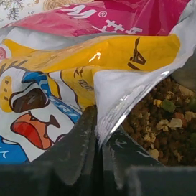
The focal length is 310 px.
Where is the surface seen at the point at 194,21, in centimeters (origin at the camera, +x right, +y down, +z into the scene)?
(4.4, -3.5, 13.6)

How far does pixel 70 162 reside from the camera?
0.083 metres

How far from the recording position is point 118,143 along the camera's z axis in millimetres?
98

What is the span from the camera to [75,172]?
0.075 meters

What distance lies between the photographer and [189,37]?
0.432 feet

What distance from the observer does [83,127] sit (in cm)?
11.4

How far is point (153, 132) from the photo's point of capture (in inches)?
8.33

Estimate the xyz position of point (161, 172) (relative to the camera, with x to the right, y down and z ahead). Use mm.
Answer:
(7, 8, 34)

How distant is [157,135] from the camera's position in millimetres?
213

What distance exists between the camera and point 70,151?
9.2cm

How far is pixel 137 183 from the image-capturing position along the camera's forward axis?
3.4 cm

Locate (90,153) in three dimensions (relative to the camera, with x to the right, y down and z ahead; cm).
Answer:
(-0.2, 1.6, 9.1)
